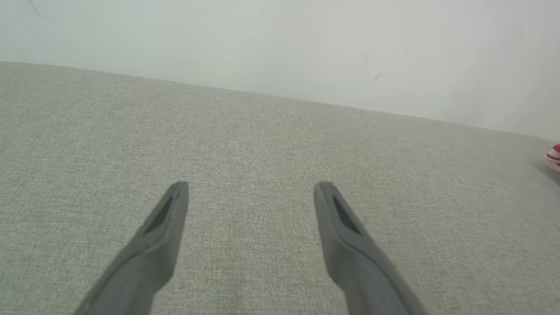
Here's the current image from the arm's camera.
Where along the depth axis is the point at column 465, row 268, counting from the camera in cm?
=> 22.9 cm.
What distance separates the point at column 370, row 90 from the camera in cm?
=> 61.0 cm.
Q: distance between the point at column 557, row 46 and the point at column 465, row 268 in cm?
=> 61.9 cm.
